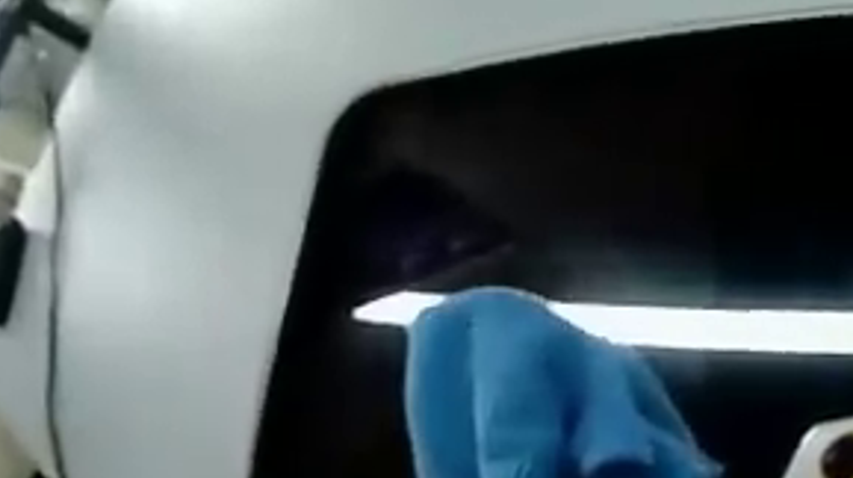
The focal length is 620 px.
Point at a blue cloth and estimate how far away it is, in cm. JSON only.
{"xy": [535, 417], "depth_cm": 10.7}
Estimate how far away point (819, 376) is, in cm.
11.0
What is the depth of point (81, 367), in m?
0.291
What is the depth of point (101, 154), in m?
0.382
